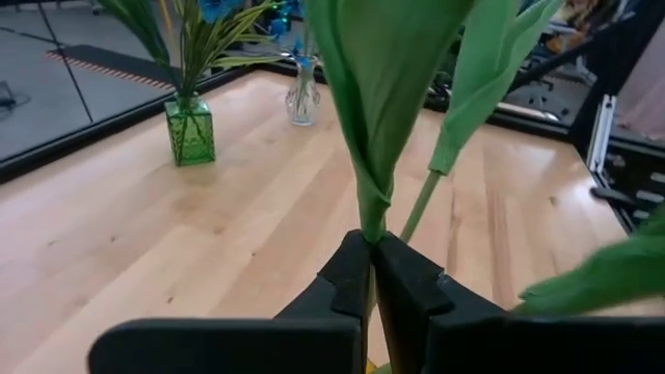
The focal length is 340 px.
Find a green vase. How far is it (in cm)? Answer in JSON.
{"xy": [188, 110], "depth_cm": 44.4}
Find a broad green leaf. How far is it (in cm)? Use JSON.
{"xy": [364, 34], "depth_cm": 8.1}
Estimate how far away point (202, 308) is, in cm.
28.4
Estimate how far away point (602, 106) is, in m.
0.641
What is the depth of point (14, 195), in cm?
35.9
